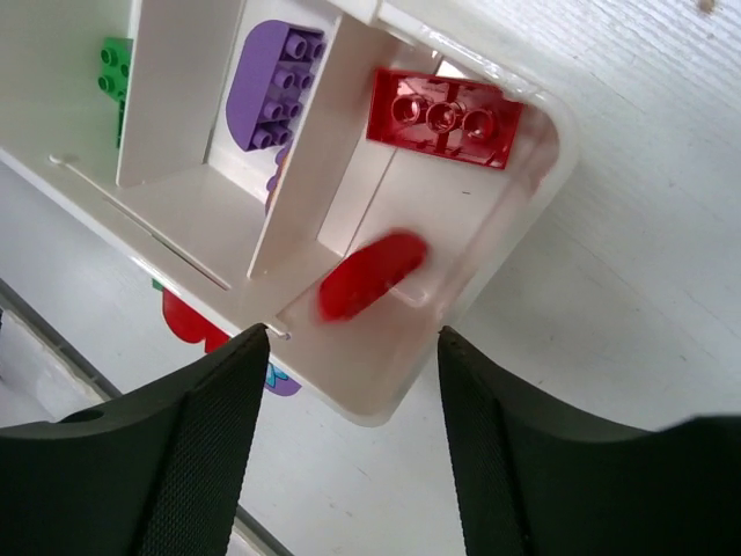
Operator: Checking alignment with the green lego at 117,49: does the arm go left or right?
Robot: Left.
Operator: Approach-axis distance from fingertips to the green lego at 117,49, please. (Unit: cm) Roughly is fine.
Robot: 18 cm.
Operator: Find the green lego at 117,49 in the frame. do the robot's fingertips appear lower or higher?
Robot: Lower.
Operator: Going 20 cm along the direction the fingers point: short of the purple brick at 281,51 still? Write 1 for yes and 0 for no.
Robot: 0
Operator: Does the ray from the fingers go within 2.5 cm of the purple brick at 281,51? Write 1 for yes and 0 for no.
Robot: 0
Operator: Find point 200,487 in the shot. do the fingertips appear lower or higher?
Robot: Higher.
